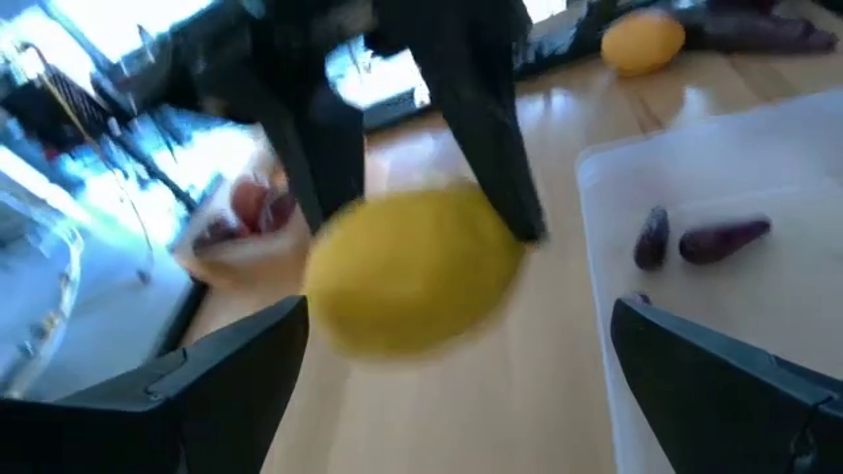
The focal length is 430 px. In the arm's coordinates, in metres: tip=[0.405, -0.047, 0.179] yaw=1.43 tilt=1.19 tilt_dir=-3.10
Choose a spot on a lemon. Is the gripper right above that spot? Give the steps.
Lemon: at (415, 267)
Going straight down, the gripper lands at: (464, 315)
Gap right in the image ≈ -0.008 m
Gap up in the image ≈ 0.008 m
Image right, in the arm's axes = (cos(yaw), sin(yaw)) = (cos(1.43), sin(1.43)) = (0.140, 0.990)
Image up, in the arm's axes = (-sin(yaw), cos(yaw)) = (-0.990, 0.140)
Move = gap right · image right + gap up · image up = -0.008 · (0.140, 0.990) + 0.008 · (-0.990, 0.140) = (-0.009, -0.007) m
New position = tip + move = (0.405, -0.047) + (-0.009, -0.007) = (0.396, -0.054) m
Distance to move = √((-0.009)² + (-0.007)²) = 0.011 m
Lined up (within 0.02 m)? 0.011 < 0.02, so yes
